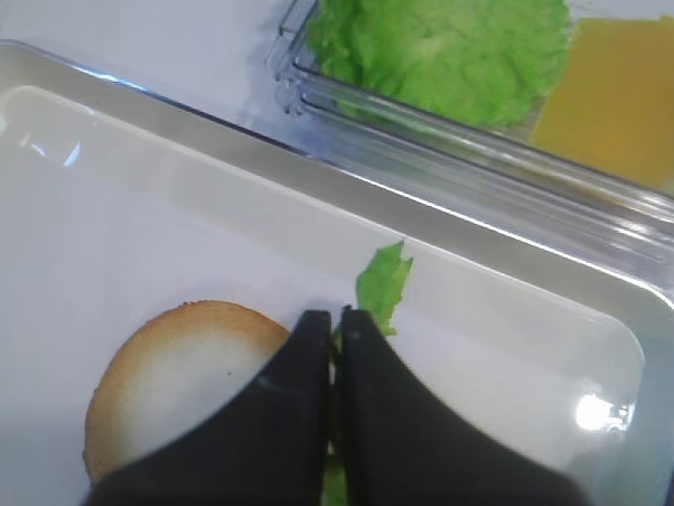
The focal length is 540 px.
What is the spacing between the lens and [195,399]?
0.216 m

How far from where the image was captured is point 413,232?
0.826 ft

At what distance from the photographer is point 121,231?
0.266 metres

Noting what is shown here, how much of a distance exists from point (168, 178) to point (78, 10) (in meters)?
0.127

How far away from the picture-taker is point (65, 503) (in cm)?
22.8

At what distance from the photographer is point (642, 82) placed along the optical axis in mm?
231

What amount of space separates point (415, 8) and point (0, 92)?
222 millimetres

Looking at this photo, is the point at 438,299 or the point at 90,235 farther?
the point at 90,235

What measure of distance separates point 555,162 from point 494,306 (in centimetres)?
7.2

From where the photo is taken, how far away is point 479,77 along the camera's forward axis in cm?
24.0

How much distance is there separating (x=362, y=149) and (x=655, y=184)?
0.116 metres

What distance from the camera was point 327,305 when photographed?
0.246 metres

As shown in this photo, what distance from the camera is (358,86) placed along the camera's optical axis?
206 mm

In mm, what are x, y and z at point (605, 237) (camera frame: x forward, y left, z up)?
(234, -114, 7)

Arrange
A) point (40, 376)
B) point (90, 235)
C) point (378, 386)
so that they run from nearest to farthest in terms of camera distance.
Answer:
point (378, 386)
point (40, 376)
point (90, 235)

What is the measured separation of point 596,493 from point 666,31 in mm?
195

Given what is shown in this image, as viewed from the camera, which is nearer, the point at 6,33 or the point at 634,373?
the point at 634,373

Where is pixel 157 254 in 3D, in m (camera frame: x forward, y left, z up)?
(0.260, 0.085, -0.001)

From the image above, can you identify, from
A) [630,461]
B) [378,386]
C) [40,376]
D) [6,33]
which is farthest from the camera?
[6,33]

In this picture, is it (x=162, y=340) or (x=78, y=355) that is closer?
(x=162, y=340)

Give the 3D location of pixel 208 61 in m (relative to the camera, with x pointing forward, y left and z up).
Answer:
(0.296, 0.070, 0.104)

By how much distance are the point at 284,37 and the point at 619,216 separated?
0.148 meters

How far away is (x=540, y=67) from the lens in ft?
0.804
